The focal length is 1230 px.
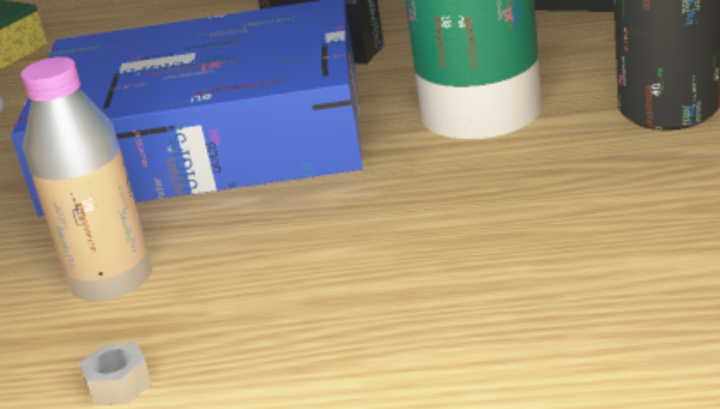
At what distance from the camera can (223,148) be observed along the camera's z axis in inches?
32.43

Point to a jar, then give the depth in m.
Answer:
[667, 12], 0.771 m

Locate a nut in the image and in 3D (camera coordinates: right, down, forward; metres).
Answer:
[115,373], at (-0.129, 0.089, 0.648)

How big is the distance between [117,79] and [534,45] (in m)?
0.293

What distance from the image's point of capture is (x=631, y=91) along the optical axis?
815mm

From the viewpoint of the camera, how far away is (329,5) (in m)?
0.930

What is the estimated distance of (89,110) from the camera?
0.703 meters

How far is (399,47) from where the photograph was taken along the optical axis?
1007mm

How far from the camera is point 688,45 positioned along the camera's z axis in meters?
0.782

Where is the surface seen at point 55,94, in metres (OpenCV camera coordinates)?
(-0.170, -0.061, 0.687)

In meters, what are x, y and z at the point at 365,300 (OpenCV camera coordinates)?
(0.003, 0.055, 0.702)

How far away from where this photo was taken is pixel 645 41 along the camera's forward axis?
0.788 m

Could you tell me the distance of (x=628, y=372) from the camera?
0.613 metres
